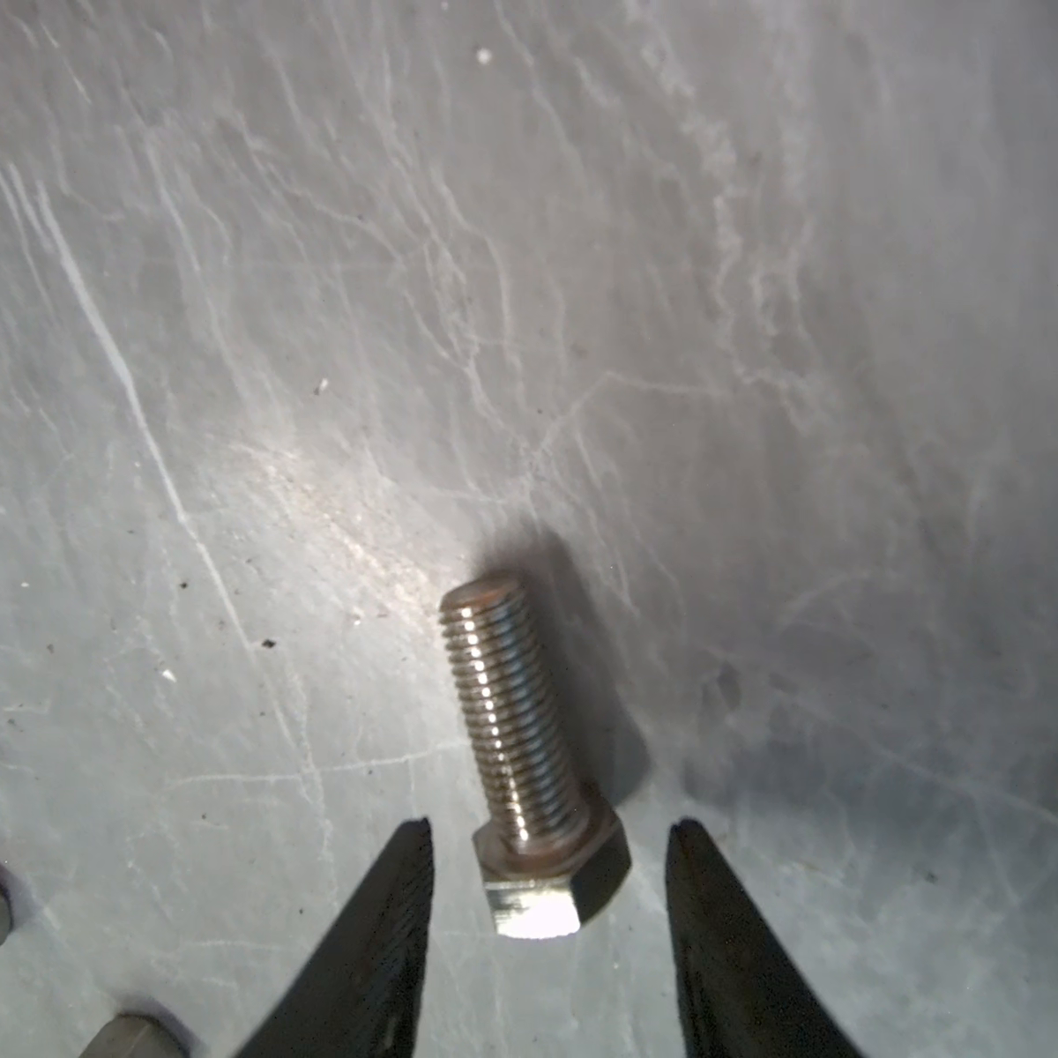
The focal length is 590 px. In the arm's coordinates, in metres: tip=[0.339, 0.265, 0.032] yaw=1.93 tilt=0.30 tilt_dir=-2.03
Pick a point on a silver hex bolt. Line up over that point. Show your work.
Silver hex bolt: at (518, 724)
Going straight down, the gripper lands at: (542, 853)
Error right in the image ≈ -0.004 m
Error up in the image ≈ 0.020 m
Image right, in the arm's axes = (cos(yaw), sin(yaw)) = (cos(1.93), sin(1.93)) = (-0.352, 0.936)
Image up, in the arm's axes = (-sin(yaw), cos(yaw)) = (-0.936, -0.352)
Move = error right × image right + error up × image up = -0.004 × (-0.352, 0.936) + 0.020 × (-0.936, -0.352) = (-0.017, -0.011) m
New position = tip + move = (0.339, 0.265) + (-0.017, -0.011) = (0.322, 0.254) m
Length of the move = √((-0.017)² + (-0.011)²) = 0.02025 m
Already lined up (within 0.02 m)? 0.02025 ≥ 0.02, so no
